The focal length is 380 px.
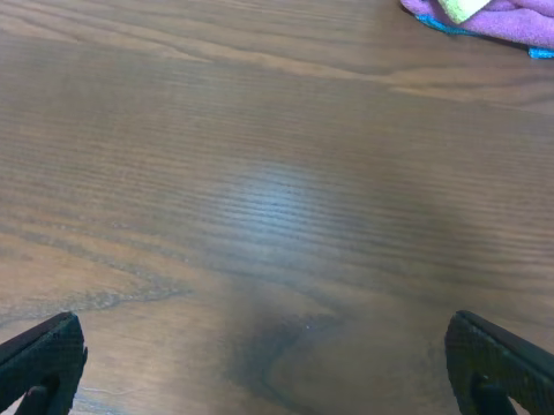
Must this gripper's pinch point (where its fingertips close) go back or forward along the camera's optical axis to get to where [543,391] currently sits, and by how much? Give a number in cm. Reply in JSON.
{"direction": "back", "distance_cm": 3.0}

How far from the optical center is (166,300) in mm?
190

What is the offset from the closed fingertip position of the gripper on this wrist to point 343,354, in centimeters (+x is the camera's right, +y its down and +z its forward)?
(3.7, 3.7, 8.9)

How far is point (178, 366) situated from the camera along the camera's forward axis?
175 mm

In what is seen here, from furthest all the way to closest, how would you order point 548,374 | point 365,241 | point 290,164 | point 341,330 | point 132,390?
point 290,164, point 365,241, point 341,330, point 132,390, point 548,374

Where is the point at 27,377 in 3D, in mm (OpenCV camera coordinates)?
(-52, 35, 75)

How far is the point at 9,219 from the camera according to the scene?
0.205 metres

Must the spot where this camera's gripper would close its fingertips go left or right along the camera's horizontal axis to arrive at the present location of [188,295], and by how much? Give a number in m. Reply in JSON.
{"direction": "left", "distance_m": 0.041}

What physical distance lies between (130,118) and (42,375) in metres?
0.204

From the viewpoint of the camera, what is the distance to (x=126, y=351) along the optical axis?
0.176m

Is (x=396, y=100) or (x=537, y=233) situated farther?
(x=396, y=100)

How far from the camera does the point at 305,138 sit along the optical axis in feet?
0.832

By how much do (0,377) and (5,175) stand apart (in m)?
0.197

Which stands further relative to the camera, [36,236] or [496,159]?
[496,159]

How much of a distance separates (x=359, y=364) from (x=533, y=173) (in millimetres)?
177

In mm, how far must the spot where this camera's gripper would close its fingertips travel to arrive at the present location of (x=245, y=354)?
93

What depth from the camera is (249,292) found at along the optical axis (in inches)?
7.72

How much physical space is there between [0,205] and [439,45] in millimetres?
343

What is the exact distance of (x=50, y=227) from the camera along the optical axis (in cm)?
20.5

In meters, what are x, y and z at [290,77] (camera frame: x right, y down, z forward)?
(0.010, -0.098, 0.283)

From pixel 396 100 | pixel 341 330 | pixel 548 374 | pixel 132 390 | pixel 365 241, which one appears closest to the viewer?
pixel 548 374

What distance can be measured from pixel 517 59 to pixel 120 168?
32.3 centimetres

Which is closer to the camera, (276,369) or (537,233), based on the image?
(276,369)

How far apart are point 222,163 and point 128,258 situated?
8.2 centimetres

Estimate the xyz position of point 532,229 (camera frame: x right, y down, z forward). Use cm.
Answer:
(15.2, 1.3, 23.0)

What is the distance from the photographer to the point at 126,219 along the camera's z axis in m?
0.212

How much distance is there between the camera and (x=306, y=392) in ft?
0.570
